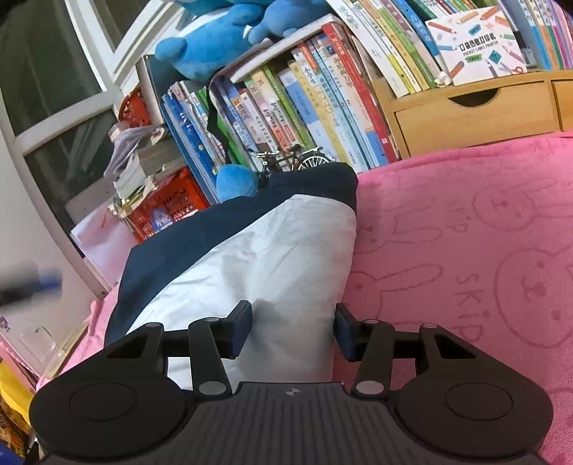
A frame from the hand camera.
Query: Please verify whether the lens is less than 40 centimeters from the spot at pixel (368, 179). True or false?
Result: true
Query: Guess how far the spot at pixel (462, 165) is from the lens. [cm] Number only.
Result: 25.4
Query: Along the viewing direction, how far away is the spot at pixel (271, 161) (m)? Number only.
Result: 0.439
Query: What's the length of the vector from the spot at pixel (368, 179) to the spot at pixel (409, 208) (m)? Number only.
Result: 0.112
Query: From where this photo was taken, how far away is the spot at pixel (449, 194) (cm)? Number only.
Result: 22.5
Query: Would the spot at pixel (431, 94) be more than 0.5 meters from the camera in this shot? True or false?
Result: false
